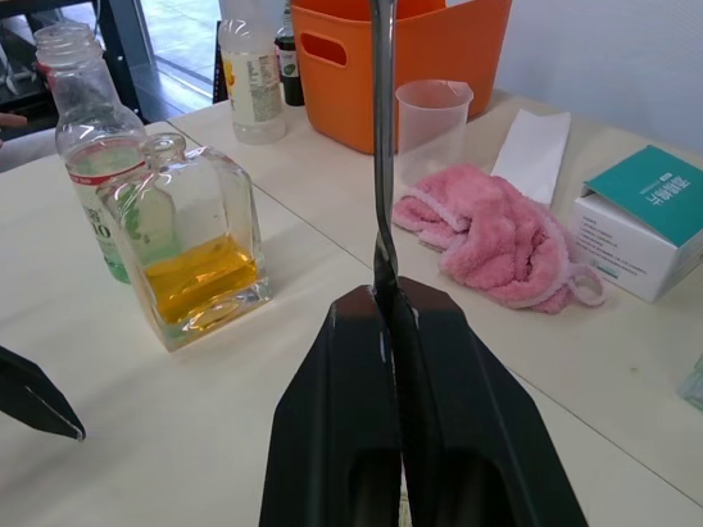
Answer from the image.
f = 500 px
Question: Is the gap between the camera and point (676, 478) smaller than 20 inches?
Answer: Yes.

Question: Say whether point (577, 263) is located less than 7 inches from the camera that shot this.
Answer: No.

Question: I want to know how far point (252, 116) is from the camera.
Answer: Roughly 22.5 inches.

Question: Distance between point (577, 263) and point (676, 478) please
Answer: Roughly 6.1 inches.

Question: Which one is less deep in the scene, point (652, 462) or point (263, 210)?
Answer: Point (652, 462).

Question: Let me know the depth of point (89, 459).
Answer: Roughly 11.5 inches.

